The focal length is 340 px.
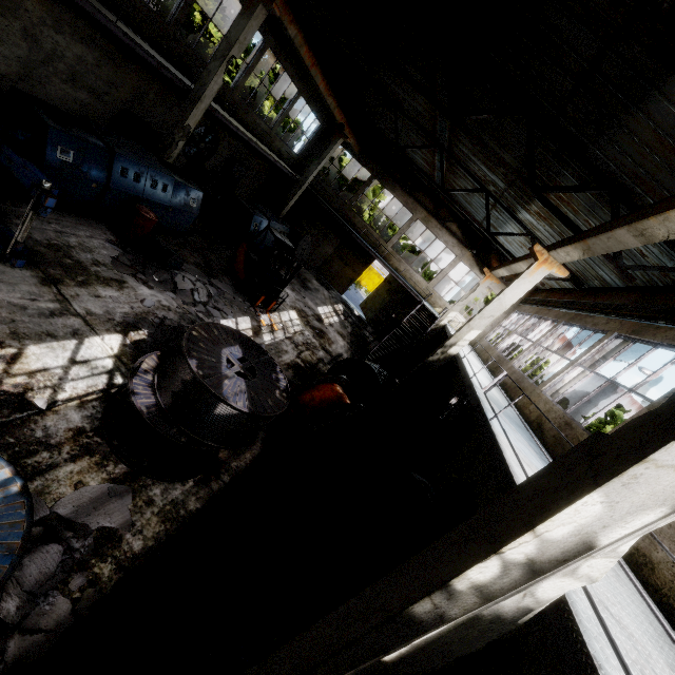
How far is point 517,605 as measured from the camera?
213 centimetres

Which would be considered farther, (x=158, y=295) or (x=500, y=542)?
(x=158, y=295)

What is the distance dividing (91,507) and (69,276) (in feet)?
16.3

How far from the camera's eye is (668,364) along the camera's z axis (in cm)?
723

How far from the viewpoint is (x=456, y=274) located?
7194cm

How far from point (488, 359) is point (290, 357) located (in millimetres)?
11150

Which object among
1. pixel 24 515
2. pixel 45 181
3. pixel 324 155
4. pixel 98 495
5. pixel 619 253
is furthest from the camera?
pixel 324 155

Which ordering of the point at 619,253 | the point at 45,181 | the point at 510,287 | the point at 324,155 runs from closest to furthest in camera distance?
the point at 45,181
the point at 619,253
the point at 510,287
the point at 324,155

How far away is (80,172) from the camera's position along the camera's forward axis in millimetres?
8141

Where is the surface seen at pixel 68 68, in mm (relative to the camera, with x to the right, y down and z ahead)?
(-8826, -8826, 11055)

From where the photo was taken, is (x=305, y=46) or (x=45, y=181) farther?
(x=305, y=46)

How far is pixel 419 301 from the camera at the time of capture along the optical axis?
70.2 ft

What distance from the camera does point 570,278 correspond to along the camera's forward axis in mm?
14648

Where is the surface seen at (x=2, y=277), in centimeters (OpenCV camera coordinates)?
(-580, -103, 584)

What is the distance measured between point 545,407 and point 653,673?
317 inches

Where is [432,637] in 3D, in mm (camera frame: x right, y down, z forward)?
(655, 2059, 2316)

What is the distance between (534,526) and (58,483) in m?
5.26

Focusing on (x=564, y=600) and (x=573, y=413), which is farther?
(x=573, y=413)

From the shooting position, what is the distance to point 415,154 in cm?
1984

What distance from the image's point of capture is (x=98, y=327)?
21.5ft

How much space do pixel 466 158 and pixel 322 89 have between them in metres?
7.67

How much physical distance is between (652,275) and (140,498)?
45.2ft

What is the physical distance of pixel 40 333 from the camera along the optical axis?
18.3 feet
